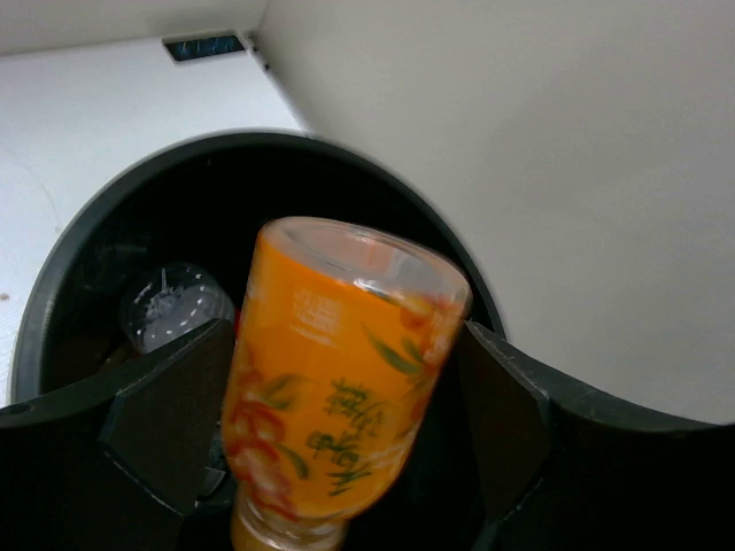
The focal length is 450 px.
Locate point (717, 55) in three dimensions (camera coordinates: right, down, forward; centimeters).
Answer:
(29.8, -18.6, 37.2)

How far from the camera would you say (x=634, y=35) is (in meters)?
0.403

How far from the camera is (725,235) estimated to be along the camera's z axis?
16.83 inches

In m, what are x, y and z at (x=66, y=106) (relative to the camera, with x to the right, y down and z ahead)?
(-0.299, -0.177, 0.455)

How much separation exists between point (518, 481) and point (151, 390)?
0.253 feet

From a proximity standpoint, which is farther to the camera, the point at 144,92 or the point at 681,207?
the point at 144,92

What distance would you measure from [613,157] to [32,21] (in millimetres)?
595

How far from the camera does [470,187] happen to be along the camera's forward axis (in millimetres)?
591

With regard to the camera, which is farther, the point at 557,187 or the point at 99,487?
the point at 557,187

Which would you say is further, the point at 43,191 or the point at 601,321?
the point at 601,321

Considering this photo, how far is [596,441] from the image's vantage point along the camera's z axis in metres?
0.062

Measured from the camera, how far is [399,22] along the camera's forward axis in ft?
1.804

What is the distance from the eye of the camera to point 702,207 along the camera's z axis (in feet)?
1.407

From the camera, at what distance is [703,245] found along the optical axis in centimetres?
44.5

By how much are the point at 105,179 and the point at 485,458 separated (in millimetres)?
468

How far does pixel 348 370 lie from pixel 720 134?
455mm

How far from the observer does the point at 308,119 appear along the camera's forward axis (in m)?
0.713
